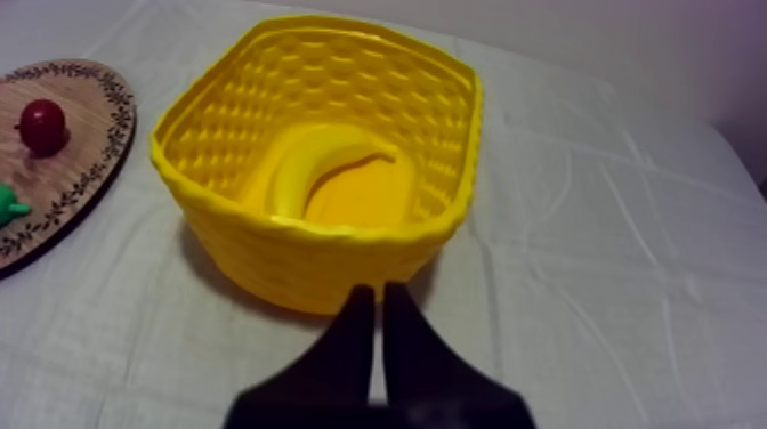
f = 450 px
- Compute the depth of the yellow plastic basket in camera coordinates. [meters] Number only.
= 0.356
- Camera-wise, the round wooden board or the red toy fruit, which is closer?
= red toy fruit
